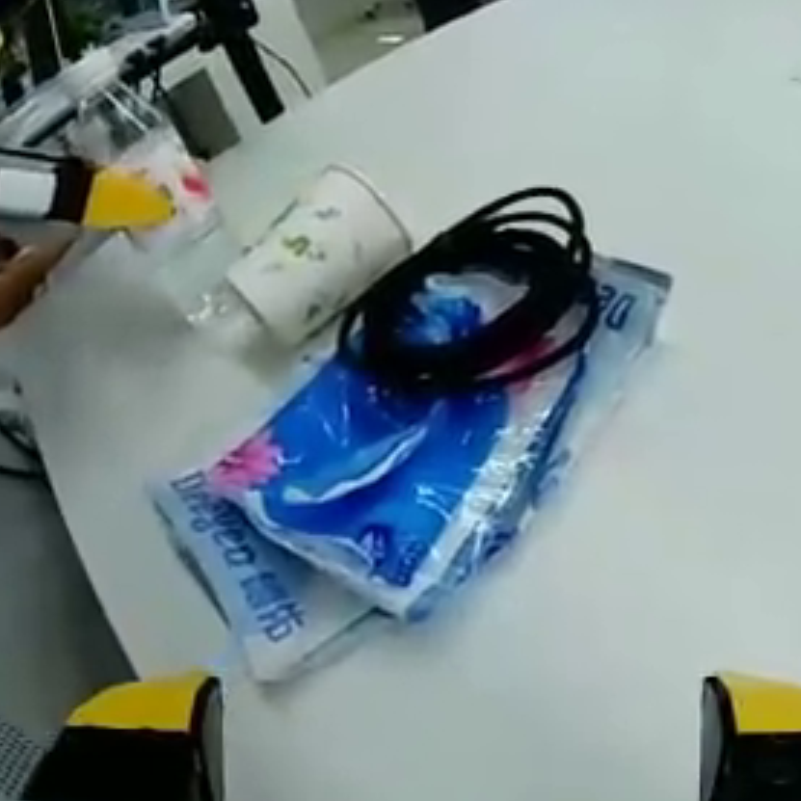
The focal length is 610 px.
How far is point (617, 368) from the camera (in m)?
0.23
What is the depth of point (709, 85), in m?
0.39
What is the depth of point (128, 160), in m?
0.27
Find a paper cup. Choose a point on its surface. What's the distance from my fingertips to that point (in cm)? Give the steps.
Where the fingertips would meet: at (494, 660), depth ≈ 12.8 cm
Paper cup: at (331, 247), depth ≈ 27.9 cm
Ahead = object depth − fingertip depth = 27.9 − 12.8 = 15.1 cm
Right of the fingertips ≈ -6.5 cm
Down from the fingertips ≈ -13.3 cm
Straight-line distance = √(ahead² + right² + down²) = √(15.1² + (-6.5)² + (-13.3)²) = 21.1 cm
